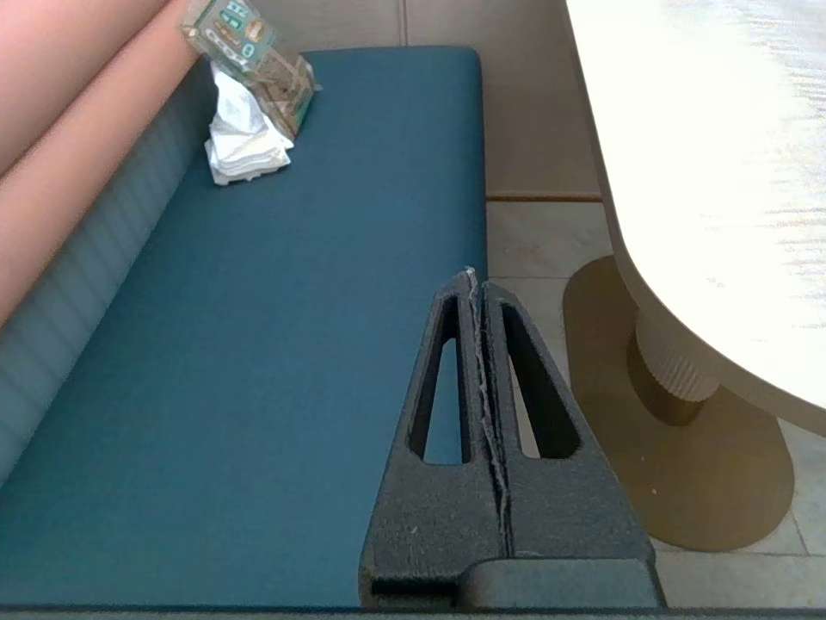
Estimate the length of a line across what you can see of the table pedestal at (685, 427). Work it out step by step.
True size ≈ 73.4 cm
Opposite edges: (597, 260), (747, 544)
Size in the image = sqrt((747 - 597)^2 + (544 - 260)^2) = 321 px
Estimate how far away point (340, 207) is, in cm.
92.6
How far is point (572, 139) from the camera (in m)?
1.570
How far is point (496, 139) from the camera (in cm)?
161.0
